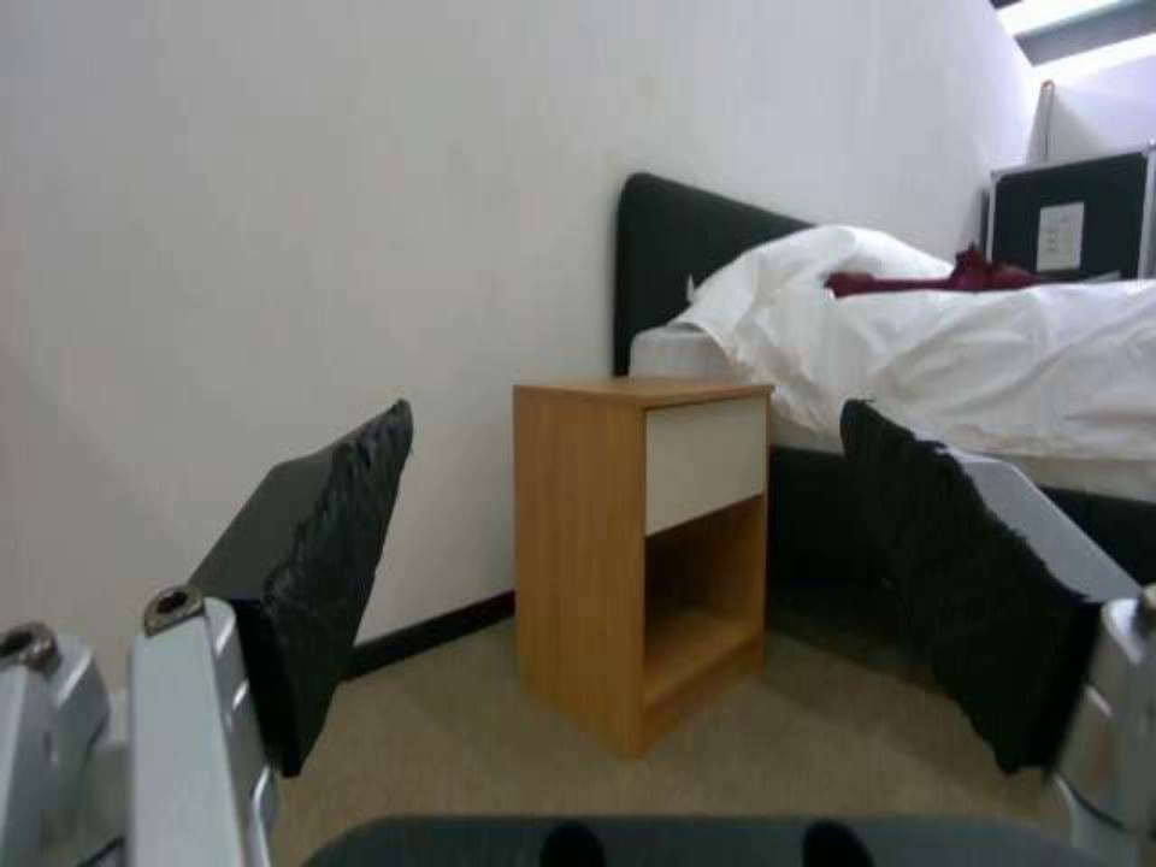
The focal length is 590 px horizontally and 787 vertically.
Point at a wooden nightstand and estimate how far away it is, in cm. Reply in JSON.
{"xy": [640, 473], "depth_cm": 86.2}
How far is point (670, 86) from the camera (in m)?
1.61
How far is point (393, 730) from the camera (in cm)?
97.3
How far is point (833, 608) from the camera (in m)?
1.41
